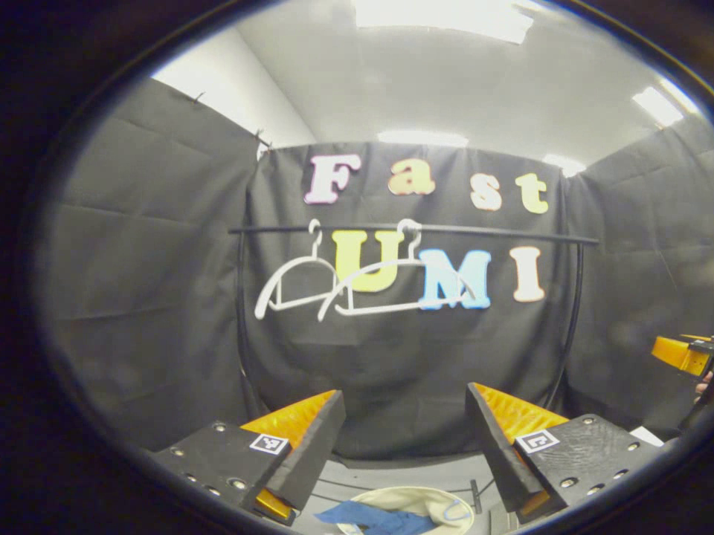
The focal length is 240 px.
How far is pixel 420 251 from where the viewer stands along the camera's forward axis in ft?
3.445

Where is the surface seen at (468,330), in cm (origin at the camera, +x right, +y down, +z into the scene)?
(49.5, 32.9, 95.7)

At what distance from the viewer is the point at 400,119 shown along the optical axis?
2.238 metres

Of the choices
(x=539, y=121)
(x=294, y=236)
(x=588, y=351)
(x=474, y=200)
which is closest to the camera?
(x=588, y=351)

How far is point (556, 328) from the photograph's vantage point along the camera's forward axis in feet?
2.843

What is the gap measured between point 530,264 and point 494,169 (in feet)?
1.961

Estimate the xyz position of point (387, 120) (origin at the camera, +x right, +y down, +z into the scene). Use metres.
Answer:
(0.263, -1.988, 2.297)

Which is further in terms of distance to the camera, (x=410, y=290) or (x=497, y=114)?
(x=497, y=114)

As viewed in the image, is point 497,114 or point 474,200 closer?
point 474,200

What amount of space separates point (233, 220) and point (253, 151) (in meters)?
0.567

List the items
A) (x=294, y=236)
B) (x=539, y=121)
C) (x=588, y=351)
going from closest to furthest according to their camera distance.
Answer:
(x=588, y=351) < (x=294, y=236) < (x=539, y=121)

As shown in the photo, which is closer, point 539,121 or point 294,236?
point 294,236

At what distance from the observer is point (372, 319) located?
1.023m

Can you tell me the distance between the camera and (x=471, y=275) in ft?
3.295

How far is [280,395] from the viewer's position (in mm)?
1077

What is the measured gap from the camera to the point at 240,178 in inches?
47.02

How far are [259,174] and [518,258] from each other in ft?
5.026

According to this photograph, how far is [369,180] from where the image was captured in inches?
46.24

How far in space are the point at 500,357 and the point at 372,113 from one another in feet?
9.553

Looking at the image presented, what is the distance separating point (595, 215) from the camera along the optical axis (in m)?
0.656

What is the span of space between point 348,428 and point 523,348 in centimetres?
102.9

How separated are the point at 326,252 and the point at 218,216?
2.080 feet

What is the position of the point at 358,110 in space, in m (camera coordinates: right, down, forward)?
(-0.100, -2.060, 2.194)
